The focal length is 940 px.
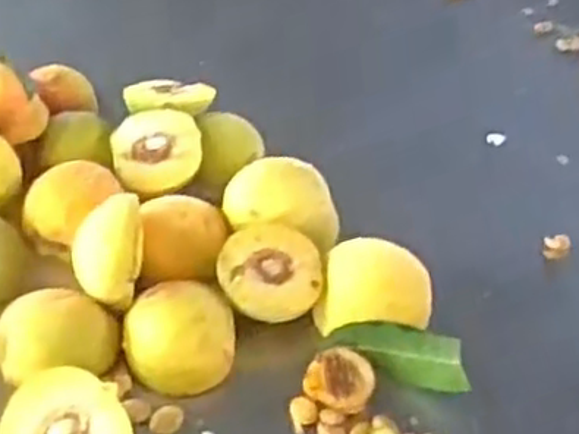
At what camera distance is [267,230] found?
1.655ft

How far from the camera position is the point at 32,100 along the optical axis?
0.554 metres

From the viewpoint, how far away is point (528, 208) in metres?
0.585

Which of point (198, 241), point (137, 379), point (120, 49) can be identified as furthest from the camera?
point (120, 49)

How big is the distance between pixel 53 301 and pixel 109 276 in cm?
3.0

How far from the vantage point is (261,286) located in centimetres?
48.3

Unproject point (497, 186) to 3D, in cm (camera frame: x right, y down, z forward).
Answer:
(13.1, -1.9, 59.6)

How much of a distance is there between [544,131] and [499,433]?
0.241m

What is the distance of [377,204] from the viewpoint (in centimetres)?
57.9

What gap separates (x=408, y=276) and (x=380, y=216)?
75 millimetres

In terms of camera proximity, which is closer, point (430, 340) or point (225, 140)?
point (430, 340)

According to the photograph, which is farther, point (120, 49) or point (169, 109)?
point (120, 49)

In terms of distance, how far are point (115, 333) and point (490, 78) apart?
34.6cm

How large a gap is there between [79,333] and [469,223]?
24.5 cm

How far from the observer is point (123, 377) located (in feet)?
1.519

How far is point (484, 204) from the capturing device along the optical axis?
584mm

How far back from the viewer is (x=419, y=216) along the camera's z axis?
0.576m

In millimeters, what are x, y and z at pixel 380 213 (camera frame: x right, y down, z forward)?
(55, -2, 575)

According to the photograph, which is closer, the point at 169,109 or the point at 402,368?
the point at 402,368

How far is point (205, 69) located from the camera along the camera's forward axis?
631 mm

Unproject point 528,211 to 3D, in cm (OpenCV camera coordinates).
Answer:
(14.7, -0.3, 58.3)

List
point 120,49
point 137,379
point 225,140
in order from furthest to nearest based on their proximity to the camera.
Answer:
point 120,49, point 225,140, point 137,379

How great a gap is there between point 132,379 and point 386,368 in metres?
0.130
